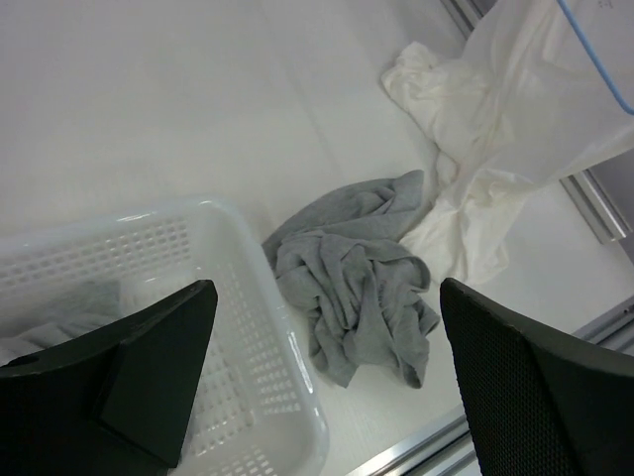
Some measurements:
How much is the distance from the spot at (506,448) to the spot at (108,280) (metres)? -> 0.380 metres.
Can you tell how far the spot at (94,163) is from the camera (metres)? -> 0.443 metres.
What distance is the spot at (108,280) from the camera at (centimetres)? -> 37.6 centimetres.
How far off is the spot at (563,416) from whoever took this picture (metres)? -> 0.071 metres.
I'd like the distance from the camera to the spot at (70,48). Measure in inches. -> 19.1 inches.
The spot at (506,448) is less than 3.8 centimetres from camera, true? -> Nope.
